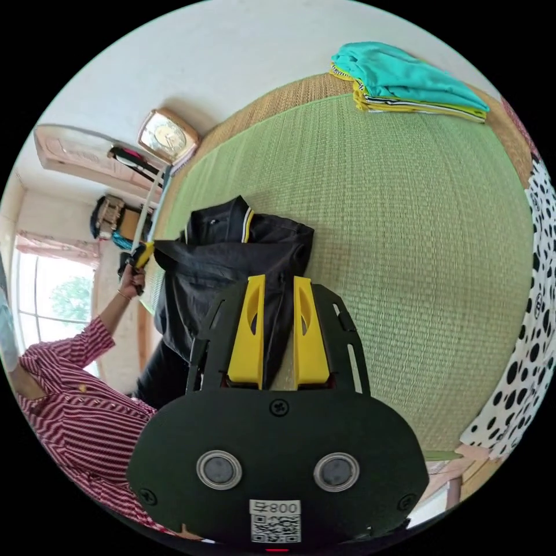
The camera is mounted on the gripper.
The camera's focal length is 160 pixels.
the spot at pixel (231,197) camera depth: 34.2 cm
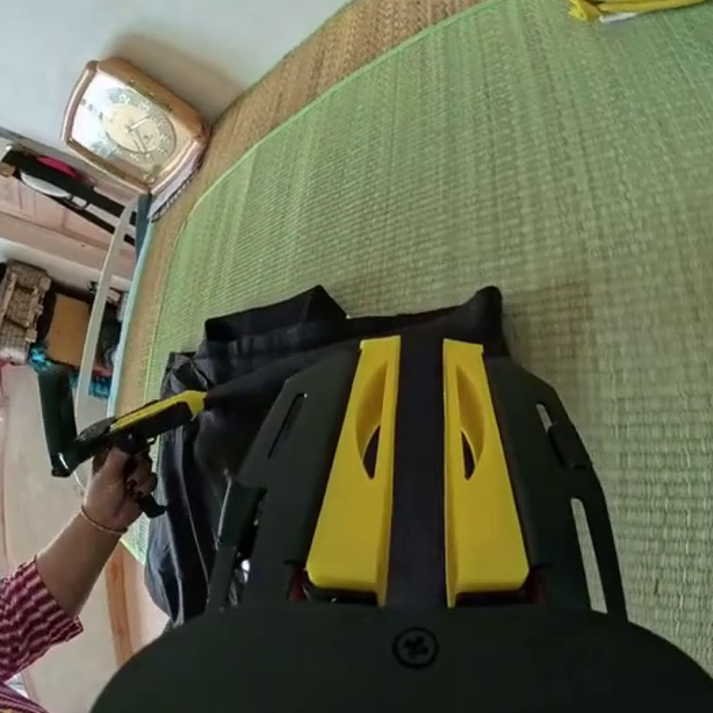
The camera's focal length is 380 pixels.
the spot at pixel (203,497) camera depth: 39.1 cm
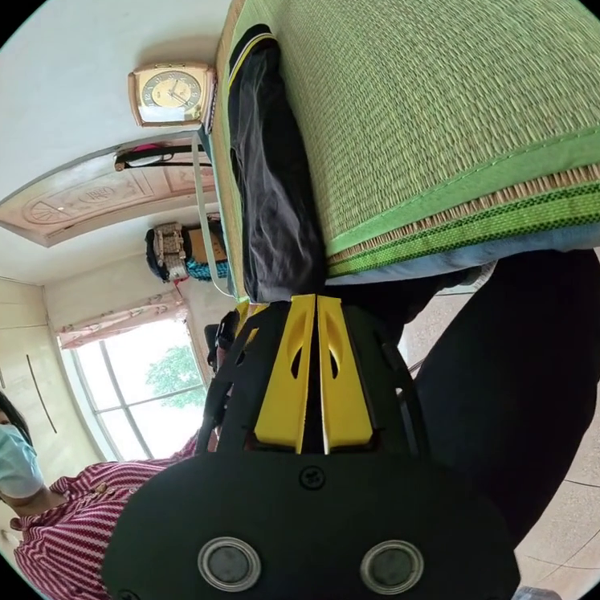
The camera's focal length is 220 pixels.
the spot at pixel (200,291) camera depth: 255.2 cm
